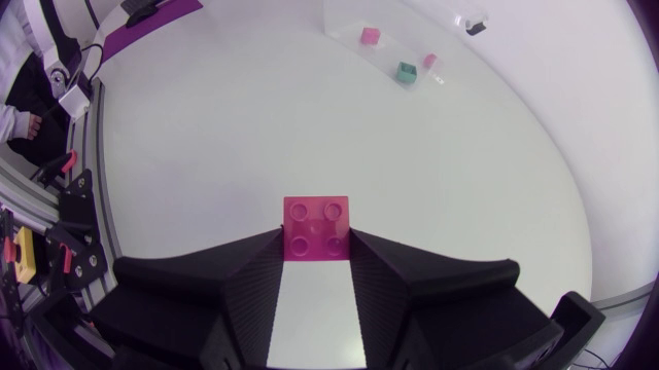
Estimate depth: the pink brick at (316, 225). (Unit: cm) The depth is 10.7 centimetres.
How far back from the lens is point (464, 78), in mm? 421 millimetres, roughly.
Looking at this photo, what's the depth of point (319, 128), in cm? I'd estimate 31.9 centimetres.
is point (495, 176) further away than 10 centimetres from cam yes
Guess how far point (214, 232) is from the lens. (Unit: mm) Somewhere near 246 millimetres.
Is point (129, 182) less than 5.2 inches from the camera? no
